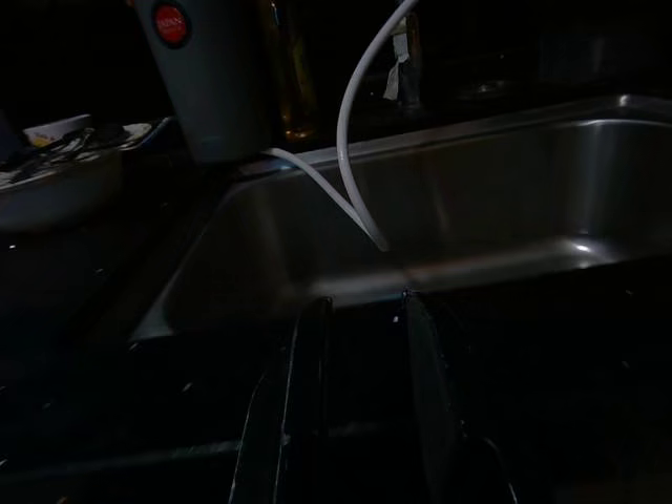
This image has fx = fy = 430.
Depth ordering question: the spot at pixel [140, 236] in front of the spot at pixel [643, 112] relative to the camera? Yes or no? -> yes
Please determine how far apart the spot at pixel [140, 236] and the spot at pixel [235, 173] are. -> approx. 21.0 cm
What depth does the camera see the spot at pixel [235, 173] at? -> approx. 53.0 cm
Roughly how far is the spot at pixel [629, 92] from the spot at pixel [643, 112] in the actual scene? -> approx. 4.2 cm
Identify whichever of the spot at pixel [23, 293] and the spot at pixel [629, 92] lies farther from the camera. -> the spot at pixel [629, 92]
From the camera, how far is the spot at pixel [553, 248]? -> approx. 54.5 cm
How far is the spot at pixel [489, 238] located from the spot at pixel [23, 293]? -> approx. 49.6 cm
